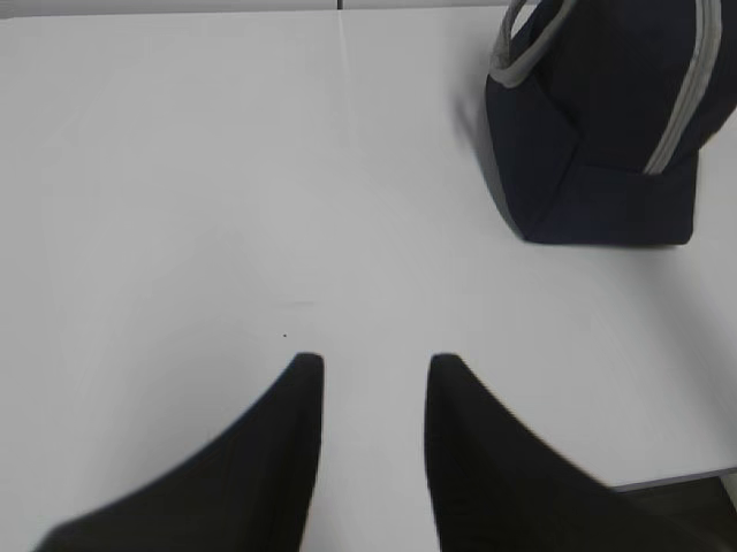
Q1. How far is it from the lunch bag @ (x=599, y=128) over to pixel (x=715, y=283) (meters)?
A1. 0.158

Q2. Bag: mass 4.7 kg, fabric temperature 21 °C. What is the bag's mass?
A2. 4.7 kg

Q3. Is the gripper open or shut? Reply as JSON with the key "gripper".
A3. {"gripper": "open"}

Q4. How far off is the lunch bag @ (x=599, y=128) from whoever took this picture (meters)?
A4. 0.399

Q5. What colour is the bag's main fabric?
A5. The bag's main fabric is dark navy blue.

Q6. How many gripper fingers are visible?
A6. There are two gripper fingers visible.

